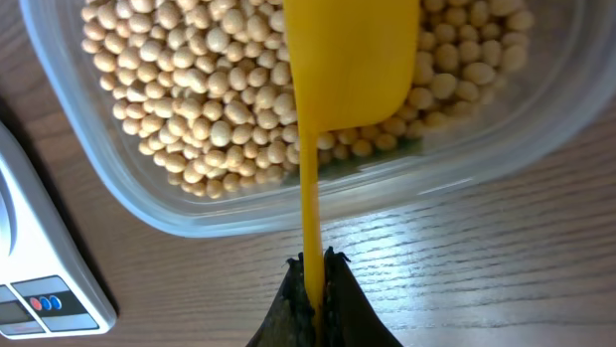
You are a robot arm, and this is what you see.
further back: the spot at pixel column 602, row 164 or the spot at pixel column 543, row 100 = spot at pixel column 602, row 164
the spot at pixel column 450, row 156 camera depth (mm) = 85
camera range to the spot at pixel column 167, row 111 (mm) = 113
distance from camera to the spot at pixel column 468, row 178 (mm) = 83
